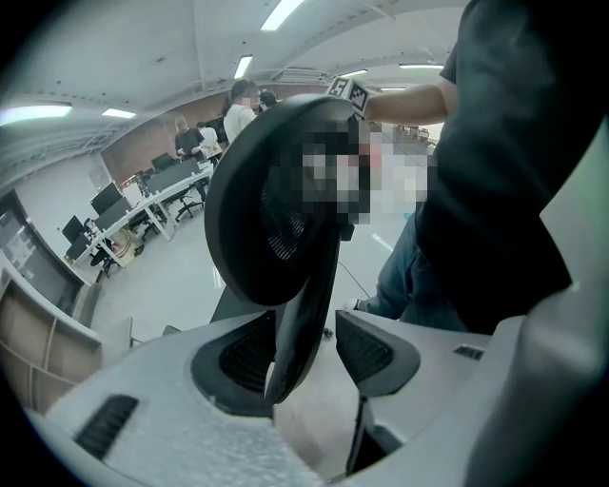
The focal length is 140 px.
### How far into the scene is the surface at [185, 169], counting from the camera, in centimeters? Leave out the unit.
153.4

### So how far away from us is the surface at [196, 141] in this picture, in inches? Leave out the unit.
70.7

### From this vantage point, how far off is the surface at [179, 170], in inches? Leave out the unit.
58.8

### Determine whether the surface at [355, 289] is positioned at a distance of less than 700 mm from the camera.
No

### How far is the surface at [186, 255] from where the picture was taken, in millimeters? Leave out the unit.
1641

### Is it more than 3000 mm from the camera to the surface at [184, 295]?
No

